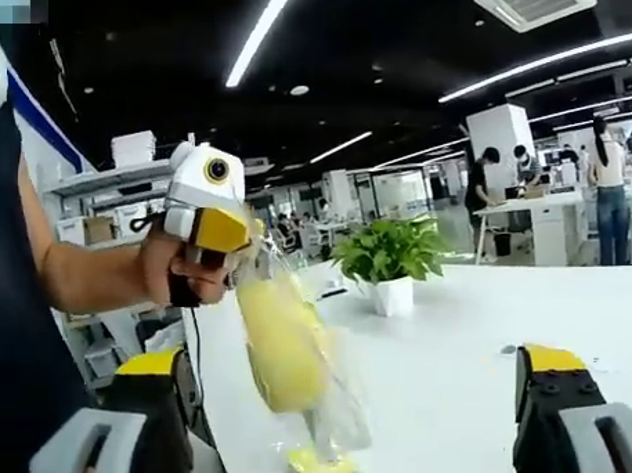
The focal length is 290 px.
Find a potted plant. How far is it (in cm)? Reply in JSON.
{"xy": [387, 253], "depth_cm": 88.8}
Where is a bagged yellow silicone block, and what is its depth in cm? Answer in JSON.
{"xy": [292, 346], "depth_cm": 11.8}
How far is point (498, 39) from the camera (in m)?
2.51
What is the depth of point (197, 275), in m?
0.25
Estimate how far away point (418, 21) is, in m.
2.25
